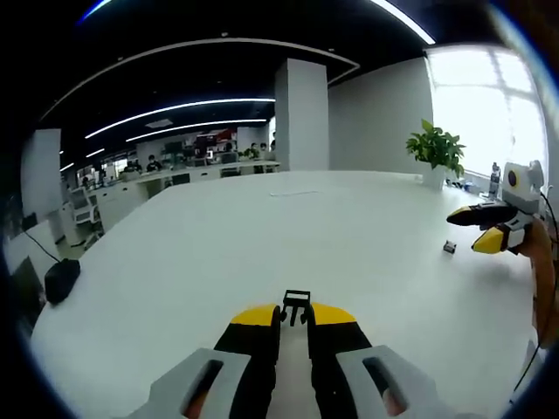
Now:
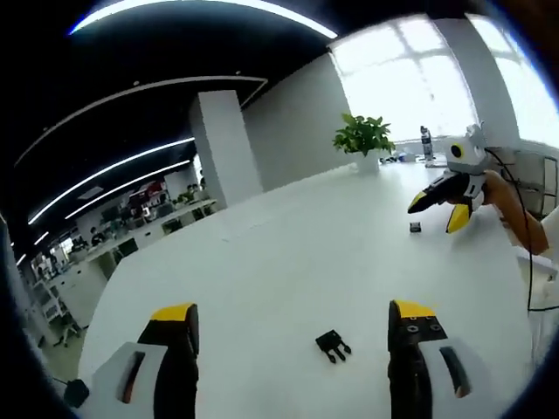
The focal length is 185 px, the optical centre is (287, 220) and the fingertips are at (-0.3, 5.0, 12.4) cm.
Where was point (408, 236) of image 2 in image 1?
[440, 254]
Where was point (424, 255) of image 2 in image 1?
[446, 276]
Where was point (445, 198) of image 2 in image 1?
[488, 223]
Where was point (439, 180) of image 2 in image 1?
[489, 204]
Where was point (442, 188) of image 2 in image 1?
[488, 212]
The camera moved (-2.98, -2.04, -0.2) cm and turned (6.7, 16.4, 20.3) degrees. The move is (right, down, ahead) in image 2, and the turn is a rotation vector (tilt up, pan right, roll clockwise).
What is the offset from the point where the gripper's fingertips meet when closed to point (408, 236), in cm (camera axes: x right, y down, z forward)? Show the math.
In image 1: (440, 254)
Lens distortion: too large to triangulate
Depth ≈ 24.6 cm
Right of the camera ≈ 18.9 cm
Down from the camera ≈ 2.6 cm
From the fingertips = (right, down, depth) - fingertips = (18.9, 2.6, 24.6) - (-0.3, 5.0, 12.4) = (19.2, -2.4, 12.2) cm
Would the fingertips close on that exact spot? no
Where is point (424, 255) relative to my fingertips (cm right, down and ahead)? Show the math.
In image 1: (446, 276)
Lens distortion: too large to triangulate
Depth ≈ 19.1 cm
Right of the camera ≈ 17.9 cm
Down from the camera ≈ 4.6 cm
From the fingertips = (right, down, depth) - fingertips = (17.9, 4.6, 19.1) - (-0.3, 5.0, 12.4) = (18.2, -0.4, 6.7) cm
Would the fingertips close on that exact spot? no
